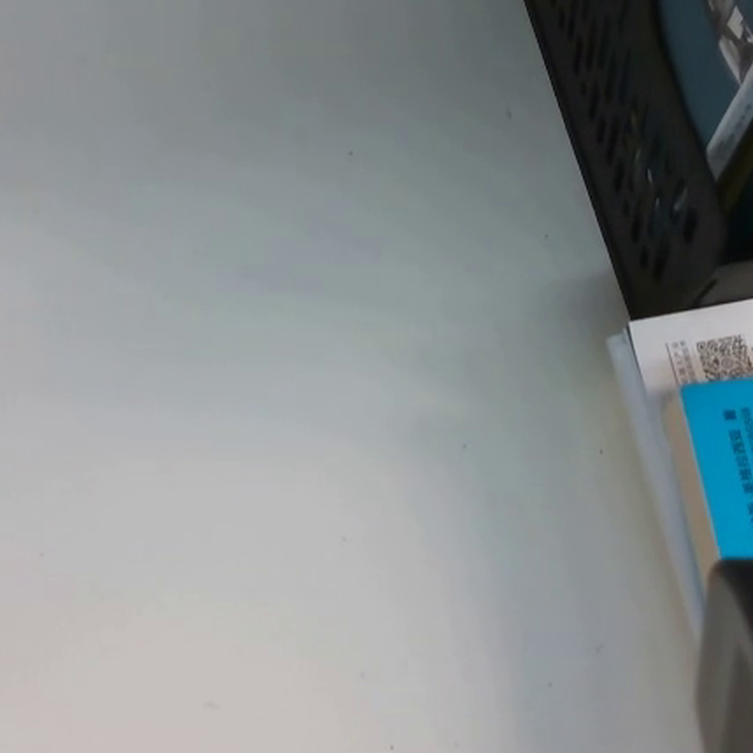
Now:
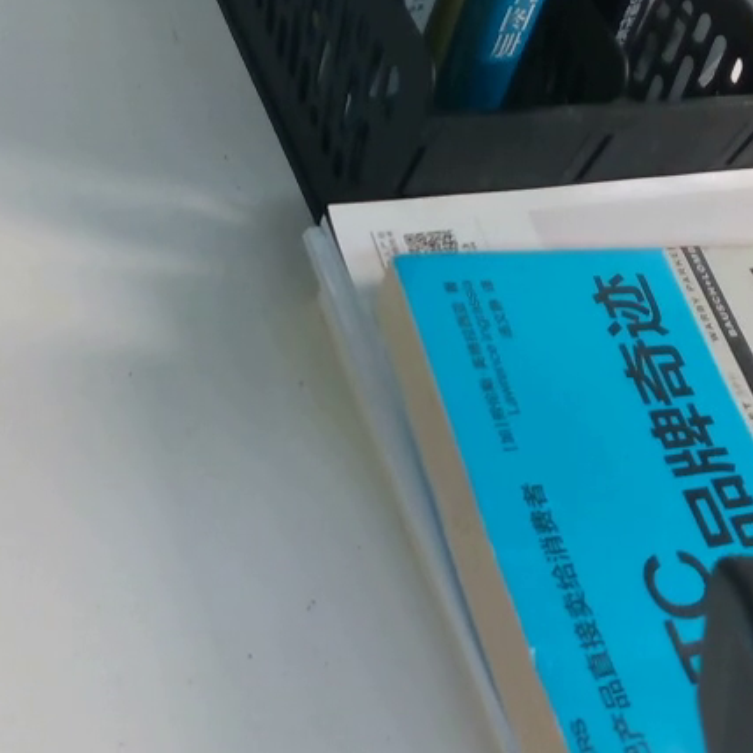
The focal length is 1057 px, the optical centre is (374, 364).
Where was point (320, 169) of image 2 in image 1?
[629, 252]
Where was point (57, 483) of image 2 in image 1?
[410, 539]
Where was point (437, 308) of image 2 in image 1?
[716, 434]
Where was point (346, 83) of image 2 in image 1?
[654, 197]
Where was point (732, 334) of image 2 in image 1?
out of view
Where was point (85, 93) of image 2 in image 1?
[433, 185]
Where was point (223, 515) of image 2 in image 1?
[533, 569]
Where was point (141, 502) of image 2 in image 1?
[471, 556]
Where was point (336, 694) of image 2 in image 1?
[616, 722]
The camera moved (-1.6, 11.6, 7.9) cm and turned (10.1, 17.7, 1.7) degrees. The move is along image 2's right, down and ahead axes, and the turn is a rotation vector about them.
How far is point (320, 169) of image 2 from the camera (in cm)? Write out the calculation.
Same point in image 1: (629, 252)
Lens distortion: small
With the camera's turn undone = (629, 252) rotated by (-10.1, -17.7, -1.7) degrees = (296, 438)
Disparity in y = 438 - 169 = 269 px
Pixels from centre = 438 - 364 = 74 px
Depth = (focal length * move down - pixels from centre * move ahead) / disparity = (1057 * 11.6 - 74 * 7.9) / 269 = (12261.2 - 584.6) / 269 = 11676.6 / 269 = 43.4 cm
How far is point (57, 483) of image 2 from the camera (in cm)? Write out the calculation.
Same point in image 1: (410, 539)
Lens distortion: small
With the camera's turn undone = (410, 539) rotated by (-10.1, -17.7, -1.7) degrees = (77, 755)
Disparity in y = 755 - 483 = 272 px
Pixels from centre = 755 - 364 = 391 px
Depth = (focal length * move down - pixels from centre * move ahead) / disparity = (1057 * 11.6 - 391 * 7.9) / 272 = (12261.2 - 3088.9) / 272 = 9172.3 / 272 = 33.7 cm
